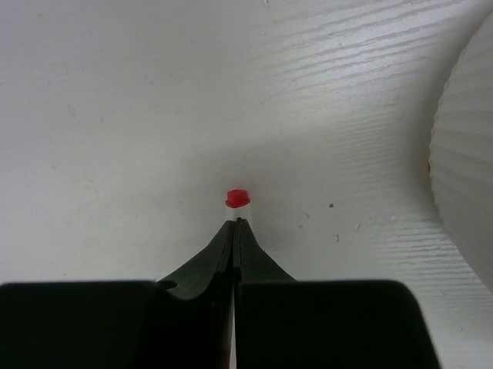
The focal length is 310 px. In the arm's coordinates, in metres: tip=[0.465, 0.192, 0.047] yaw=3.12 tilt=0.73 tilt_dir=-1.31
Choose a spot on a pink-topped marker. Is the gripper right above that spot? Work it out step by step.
Pink-topped marker: at (239, 207)
Going straight down, the gripper lands at: (244, 217)
Error right in the picture ≈ -0.001 m
Error up in the picture ≈ 0.007 m
Picture right, in the arm's axes = (cos(yaw), sin(yaw)) = (cos(3.12), sin(3.12)) = (-1.000, 0.022)
Picture up, in the arm's axes = (-sin(yaw), cos(yaw)) = (-0.022, -1.000)
Move = error right · picture right + error up · picture up = -0.001 · (-1.000, 0.022) + 0.007 · (-0.022, -1.000) = (0.001, -0.007) m
New position = tip + move = (0.465, 0.192) + (0.001, -0.007) = (0.466, 0.185) m
Length of the move = √(0.001² + (-0.007)²) = 0.007 m
Lined up (within 0.02 m)? 0.007 < 0.02, so yes
